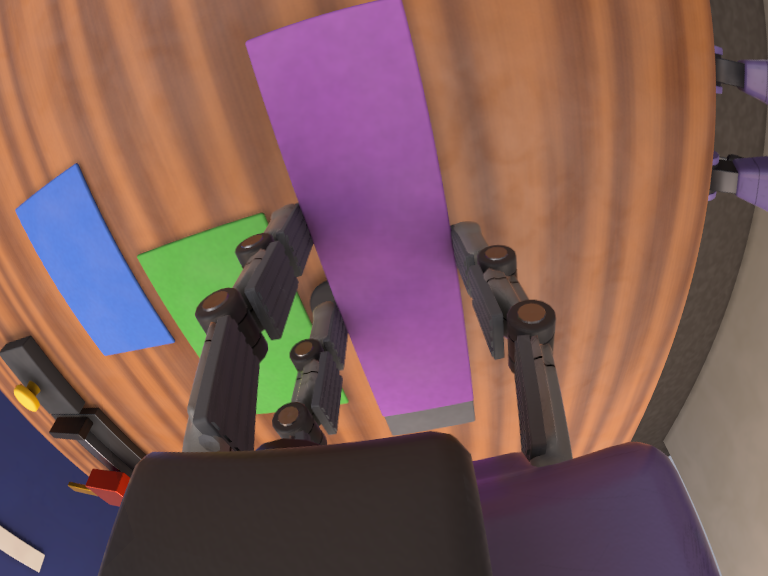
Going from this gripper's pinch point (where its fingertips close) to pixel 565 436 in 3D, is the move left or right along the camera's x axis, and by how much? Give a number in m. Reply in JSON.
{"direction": "right", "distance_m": 0.040}

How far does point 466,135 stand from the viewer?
21.0 cm

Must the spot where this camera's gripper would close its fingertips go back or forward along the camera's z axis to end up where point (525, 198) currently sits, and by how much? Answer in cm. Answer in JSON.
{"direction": "forward", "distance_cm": 8.0}

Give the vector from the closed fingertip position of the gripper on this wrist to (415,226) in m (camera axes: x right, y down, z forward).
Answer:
(0.011, -0.023, 0.001)

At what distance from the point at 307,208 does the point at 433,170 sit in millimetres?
54

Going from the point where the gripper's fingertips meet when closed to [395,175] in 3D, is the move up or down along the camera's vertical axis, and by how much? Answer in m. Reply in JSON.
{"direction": "up", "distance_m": 0.042}

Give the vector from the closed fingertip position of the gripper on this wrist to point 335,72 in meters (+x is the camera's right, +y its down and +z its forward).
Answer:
(-0.020, -0.076, -0.035)

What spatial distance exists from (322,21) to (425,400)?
0.677 feet

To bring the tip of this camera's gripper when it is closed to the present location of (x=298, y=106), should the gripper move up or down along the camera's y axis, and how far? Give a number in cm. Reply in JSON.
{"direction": "up", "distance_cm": 6.6}

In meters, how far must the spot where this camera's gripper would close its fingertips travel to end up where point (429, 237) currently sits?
0.03

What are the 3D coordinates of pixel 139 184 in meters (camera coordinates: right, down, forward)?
(-0.176, -0.074, 0.218)

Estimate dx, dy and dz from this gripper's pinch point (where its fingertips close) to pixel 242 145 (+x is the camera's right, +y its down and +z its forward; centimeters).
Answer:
(-9.2, -8.7, 5.5)

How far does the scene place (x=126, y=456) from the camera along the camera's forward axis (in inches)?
16.23

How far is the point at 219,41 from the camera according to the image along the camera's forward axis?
0.17 m

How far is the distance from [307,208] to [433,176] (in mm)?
54

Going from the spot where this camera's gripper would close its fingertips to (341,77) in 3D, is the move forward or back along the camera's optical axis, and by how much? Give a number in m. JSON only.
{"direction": "back", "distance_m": 0.034}

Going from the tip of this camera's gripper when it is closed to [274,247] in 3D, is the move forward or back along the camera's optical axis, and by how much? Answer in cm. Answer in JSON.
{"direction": "back", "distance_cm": 3.5}

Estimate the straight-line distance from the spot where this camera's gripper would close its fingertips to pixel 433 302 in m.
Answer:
0.03

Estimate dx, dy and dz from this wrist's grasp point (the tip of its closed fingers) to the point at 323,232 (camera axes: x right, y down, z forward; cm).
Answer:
(-2.9, -2.1, 0.2)

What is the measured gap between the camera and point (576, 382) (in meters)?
0.34
